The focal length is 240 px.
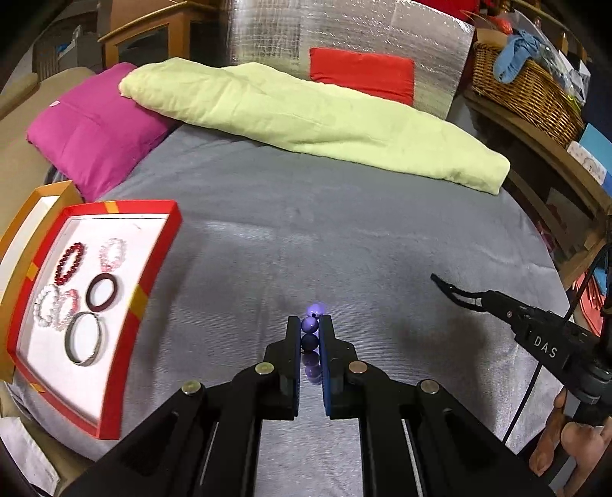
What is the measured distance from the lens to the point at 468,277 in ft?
0.839

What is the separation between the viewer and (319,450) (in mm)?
140

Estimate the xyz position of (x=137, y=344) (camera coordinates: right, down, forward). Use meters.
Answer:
(-0.154, 0.075, 0.166)

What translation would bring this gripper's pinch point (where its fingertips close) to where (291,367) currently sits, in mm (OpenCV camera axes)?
(-5, 4, -49)

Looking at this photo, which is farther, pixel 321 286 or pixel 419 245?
pixel 419 245

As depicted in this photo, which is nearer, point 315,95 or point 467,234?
point 467,234

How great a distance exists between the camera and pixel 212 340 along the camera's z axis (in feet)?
0.599

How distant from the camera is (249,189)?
1.035 feet

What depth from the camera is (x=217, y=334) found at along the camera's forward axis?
187mm

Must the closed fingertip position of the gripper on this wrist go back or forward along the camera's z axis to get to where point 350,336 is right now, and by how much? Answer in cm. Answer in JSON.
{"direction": "forward", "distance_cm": 6.8}

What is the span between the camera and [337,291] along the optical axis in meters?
0.228

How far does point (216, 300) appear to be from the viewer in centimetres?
20.7

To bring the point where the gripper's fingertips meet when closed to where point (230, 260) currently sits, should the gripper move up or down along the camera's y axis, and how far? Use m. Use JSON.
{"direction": "up", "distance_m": 0.036}

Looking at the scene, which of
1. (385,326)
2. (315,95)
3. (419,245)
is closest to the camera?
(385,326)

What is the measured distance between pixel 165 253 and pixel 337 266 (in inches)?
7.49

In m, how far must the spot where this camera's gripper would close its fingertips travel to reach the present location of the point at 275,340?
0.072

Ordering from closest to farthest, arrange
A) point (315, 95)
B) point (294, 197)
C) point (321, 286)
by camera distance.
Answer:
point (321, 286)
point (294, 197)
point (315, 95)

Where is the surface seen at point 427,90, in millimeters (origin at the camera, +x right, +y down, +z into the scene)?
(501, -704, 673)

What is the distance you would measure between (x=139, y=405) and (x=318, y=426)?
15.3cm

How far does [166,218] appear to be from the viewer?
220mm

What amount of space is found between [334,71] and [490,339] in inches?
36.45

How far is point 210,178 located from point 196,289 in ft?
0.651

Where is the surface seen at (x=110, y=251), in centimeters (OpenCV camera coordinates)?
(-24.3, -1.4, 21.8)

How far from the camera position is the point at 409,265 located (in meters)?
0.257

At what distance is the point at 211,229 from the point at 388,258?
0.211 m

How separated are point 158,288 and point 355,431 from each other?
226 mm

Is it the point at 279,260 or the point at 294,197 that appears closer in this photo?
the point at 279,260
